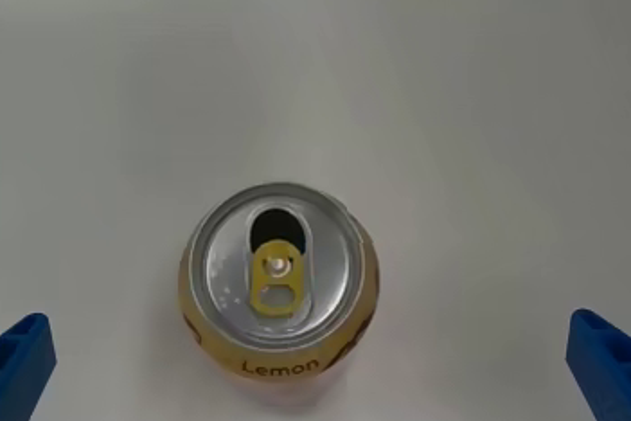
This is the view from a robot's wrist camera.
[request] The can @ 265,281: how wide, in millimetres? Just the number.
[reply] 63
[request] Estimate how far from the lens the can @ 265,281 is. Answer in millimetres. Just the number.
[reply] 214
